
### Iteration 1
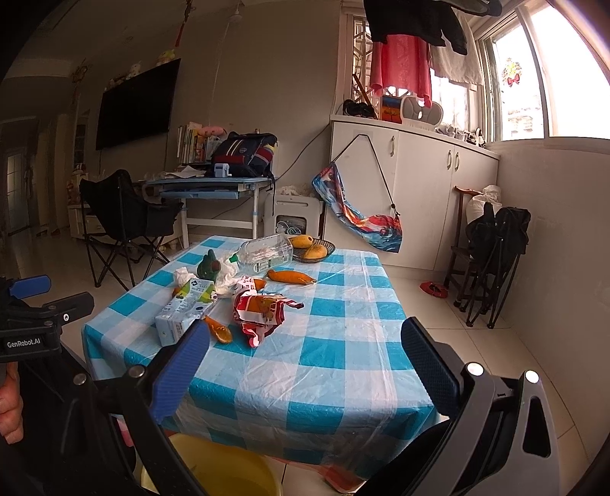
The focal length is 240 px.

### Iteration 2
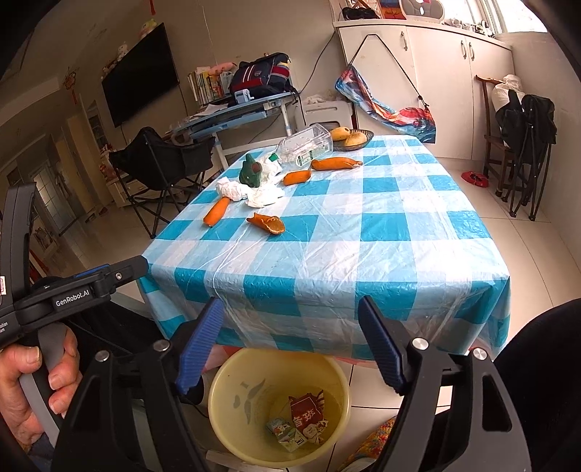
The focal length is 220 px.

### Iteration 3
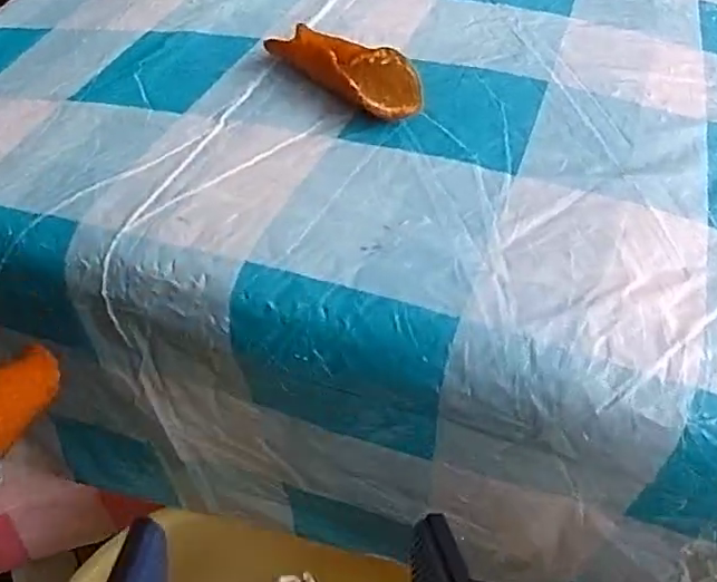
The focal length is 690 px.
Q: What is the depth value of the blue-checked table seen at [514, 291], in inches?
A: Around 6 in.
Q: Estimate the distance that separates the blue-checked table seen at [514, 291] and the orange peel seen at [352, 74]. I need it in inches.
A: Roughly 4 in.
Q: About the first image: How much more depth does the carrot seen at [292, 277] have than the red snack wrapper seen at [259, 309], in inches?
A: The carrot seen at [292, 277] sits 6 in further back.
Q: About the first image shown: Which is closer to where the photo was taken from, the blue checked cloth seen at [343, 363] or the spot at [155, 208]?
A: The nearer one is the blue checked cloth seen at [343, 363].
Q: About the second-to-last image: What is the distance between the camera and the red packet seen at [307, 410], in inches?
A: Somewhere near 16 in.
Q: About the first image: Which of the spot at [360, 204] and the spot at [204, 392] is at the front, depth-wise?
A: I'd say the spot at [204, 392].
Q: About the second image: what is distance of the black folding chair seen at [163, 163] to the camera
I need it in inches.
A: Estimated at 38 in.
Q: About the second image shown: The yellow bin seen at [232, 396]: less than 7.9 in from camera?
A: No
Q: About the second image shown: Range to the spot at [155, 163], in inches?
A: It's about 36 in away.
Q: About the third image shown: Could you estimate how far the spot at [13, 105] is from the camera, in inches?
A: Looks like 9 in.
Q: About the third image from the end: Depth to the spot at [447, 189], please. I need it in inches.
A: That's 50 in.
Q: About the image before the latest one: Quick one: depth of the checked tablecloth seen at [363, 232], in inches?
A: 9 in.
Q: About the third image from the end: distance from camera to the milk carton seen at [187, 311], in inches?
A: Estimated at 10 in.
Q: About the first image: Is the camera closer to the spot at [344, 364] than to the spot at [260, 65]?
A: Yes
